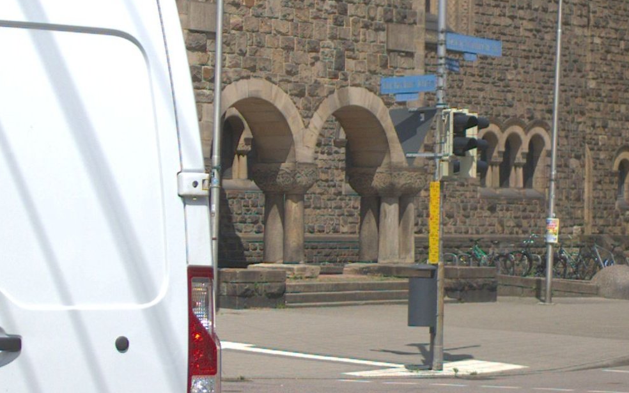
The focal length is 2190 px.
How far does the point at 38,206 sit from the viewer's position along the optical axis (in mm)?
6377

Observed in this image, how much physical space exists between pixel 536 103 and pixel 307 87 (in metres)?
18.4

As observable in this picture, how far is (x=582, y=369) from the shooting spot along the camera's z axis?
88.6 ft

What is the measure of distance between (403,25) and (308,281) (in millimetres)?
6182

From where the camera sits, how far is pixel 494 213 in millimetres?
55626

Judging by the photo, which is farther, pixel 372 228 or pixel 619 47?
pixel 619 47

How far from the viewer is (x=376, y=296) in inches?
1528

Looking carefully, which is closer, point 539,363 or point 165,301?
point 165,301

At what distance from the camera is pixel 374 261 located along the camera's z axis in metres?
42.3

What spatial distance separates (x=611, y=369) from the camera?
26.9 m

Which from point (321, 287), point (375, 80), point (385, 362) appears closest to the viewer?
point (385, 362)

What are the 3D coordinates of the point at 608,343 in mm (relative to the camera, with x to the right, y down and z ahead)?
(4012, 2003, 30103)

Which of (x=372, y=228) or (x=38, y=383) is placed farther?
(x=372, y=228)

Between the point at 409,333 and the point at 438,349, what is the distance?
2.20 meters

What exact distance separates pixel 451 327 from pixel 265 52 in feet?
27.2

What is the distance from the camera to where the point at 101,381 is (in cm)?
644

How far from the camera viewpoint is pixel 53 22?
646 centimetres

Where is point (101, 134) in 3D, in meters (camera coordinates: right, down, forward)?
(-0.63, -0.18, 6.48)

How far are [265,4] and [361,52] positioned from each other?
8.91 feet

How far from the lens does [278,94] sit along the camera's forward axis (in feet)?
128

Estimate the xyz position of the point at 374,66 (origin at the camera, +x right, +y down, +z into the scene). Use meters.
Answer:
(1.12, -2.41, 41.01)

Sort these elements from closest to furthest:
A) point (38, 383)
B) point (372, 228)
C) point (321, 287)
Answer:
point (38, 383), point (321, 287), point (372, 228)

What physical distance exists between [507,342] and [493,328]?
6.38ft
